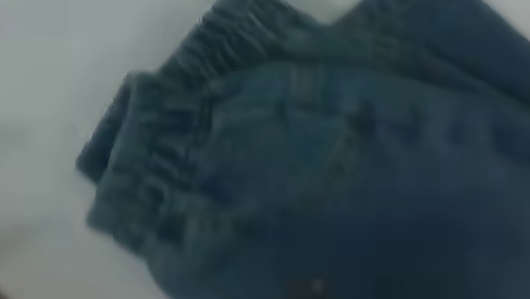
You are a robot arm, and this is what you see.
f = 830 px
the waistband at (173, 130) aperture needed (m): 0.050
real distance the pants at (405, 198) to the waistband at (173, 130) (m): 0.137
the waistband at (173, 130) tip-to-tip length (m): 0.096
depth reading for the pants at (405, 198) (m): 0.459
